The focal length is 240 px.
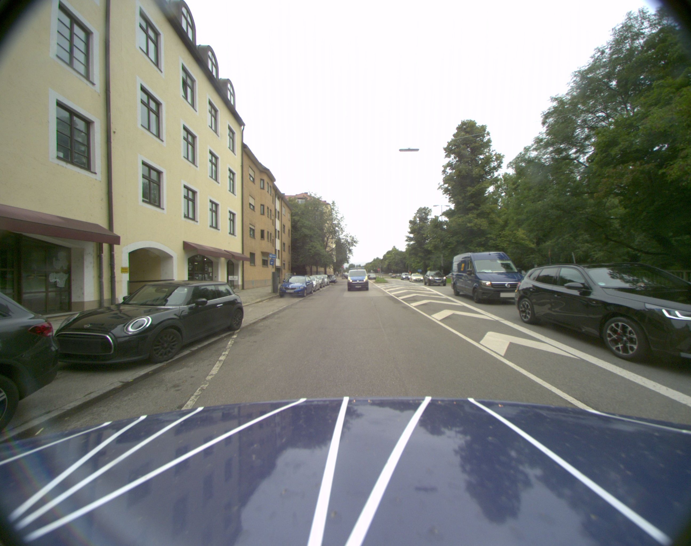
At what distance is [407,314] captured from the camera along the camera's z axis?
951 cm

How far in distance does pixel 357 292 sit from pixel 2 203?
677 inches

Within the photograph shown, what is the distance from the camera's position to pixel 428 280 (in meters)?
26.0

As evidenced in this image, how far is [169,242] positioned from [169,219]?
3.94 feet

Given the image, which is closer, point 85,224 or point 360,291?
point 85,224

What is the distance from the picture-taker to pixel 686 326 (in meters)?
3.38

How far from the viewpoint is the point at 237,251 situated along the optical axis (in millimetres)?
20364

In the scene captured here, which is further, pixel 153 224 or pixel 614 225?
pixel 614 225

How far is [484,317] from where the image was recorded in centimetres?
859

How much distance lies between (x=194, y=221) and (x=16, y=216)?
8455 millimetres

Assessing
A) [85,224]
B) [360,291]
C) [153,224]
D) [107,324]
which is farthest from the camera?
[360,291]

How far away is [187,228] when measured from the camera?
1384cm

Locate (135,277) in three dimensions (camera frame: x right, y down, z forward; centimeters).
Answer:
(-1094, 9, 1256)

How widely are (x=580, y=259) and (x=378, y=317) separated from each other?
62402 mm

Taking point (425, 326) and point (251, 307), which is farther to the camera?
point (251, 307)

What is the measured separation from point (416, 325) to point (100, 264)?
11361 mm

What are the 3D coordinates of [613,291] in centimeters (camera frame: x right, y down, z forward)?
(606, 36, 551)

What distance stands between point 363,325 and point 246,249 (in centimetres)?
1783

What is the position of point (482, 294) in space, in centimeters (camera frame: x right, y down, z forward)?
(607, 86, 1088)

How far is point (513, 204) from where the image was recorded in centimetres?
1760

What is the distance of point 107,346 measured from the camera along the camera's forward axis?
3.82 meters

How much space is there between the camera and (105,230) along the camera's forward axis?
9067 millimetres

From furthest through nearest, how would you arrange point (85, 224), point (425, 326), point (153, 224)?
point (153, 224) → point (85, 224) → point (425, 326)
